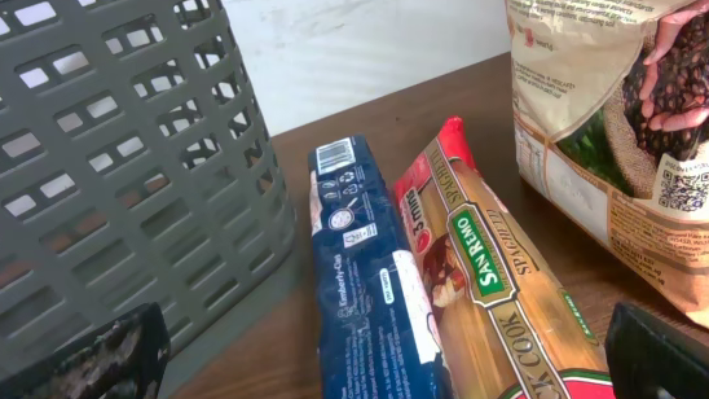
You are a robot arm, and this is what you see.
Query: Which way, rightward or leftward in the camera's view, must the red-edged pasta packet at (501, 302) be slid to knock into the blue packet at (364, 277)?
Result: leftward
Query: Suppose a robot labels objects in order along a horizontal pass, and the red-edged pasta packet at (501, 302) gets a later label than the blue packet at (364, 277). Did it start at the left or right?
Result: left
